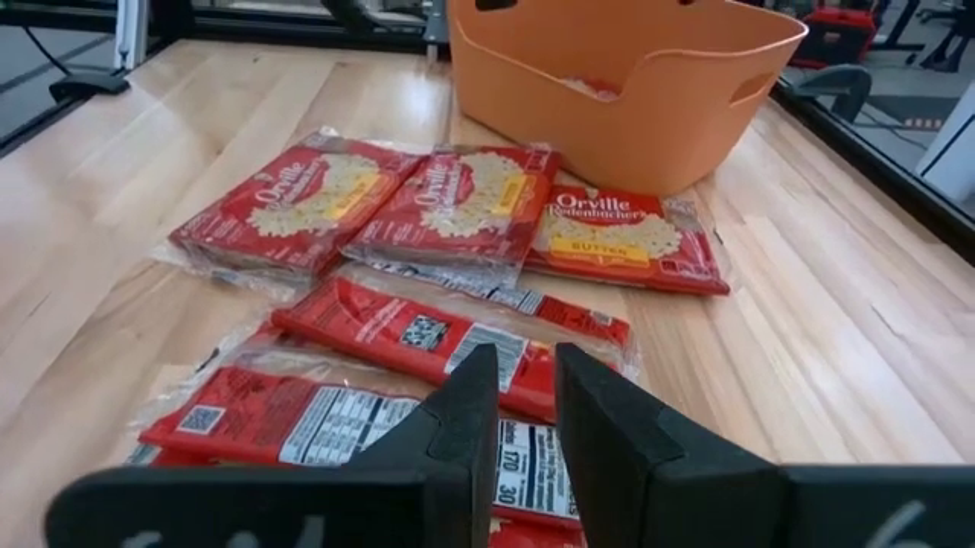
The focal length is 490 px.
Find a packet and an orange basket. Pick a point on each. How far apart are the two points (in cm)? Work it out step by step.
Packet: pixel (617, 236), depth ≈ 32.9 cm
Orange basket: pixel (692, 58), depth ≈ 30.4 cm
Gap across the image ≈ 11.6 cm
Depth gap = 32.9 - 30.4 = 2.5 cm
Straight-line distance = √(gap across the image² + depth gap²) = √(11.6² + 2.5²) = 11.9 cm
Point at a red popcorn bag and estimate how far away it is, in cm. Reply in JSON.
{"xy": [265, 236], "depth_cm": 29.3}
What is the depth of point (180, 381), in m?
0.234
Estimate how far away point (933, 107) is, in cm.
286.2
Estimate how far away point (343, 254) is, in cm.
29.7
